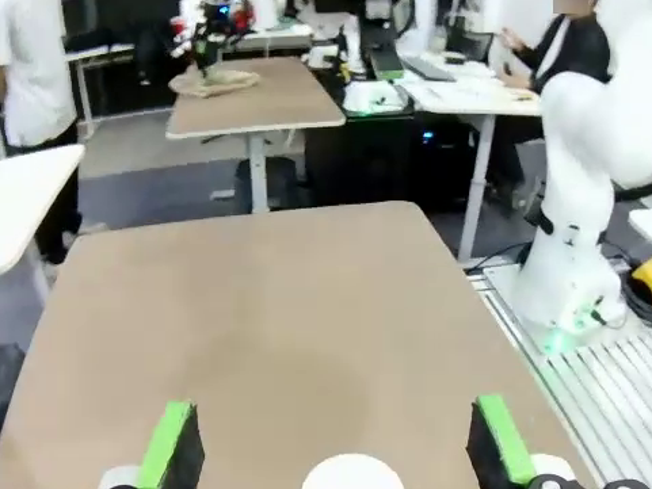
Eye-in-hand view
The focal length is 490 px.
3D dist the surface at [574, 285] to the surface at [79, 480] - 28.4 inches
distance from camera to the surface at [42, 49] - 63.8 inches
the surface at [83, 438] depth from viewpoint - 17.0 inches
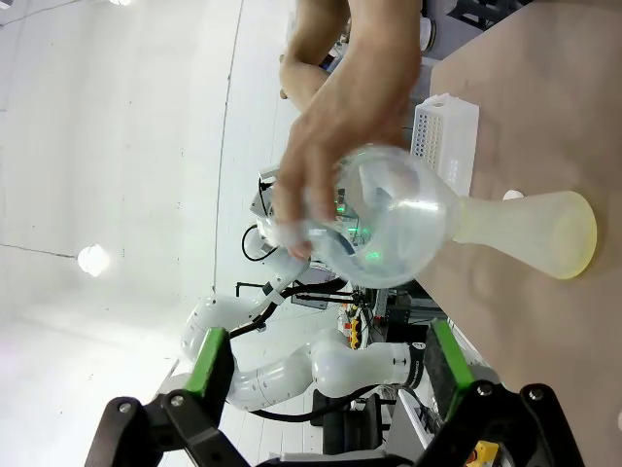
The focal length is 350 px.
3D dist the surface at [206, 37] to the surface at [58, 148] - 92.9 inches
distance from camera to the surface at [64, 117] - 138.3 inches
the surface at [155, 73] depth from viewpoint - 141.4 inches
